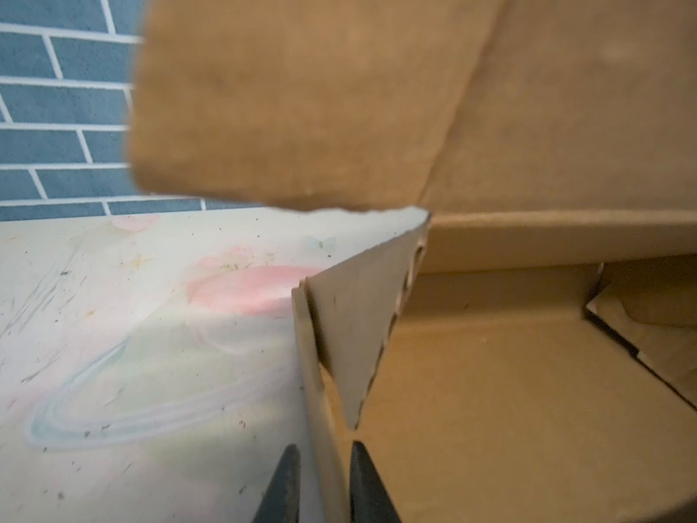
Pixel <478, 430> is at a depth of 18.3 cm.
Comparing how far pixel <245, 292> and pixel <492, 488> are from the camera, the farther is pixel <245, 292>.
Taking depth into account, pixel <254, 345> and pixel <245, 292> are 6.5 cm apart.
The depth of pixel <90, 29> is 30.5 cm.
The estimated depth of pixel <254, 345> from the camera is 21.8 cm.
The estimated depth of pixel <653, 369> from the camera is 24.4 cm.
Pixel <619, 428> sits 20.2 cm from the camera.
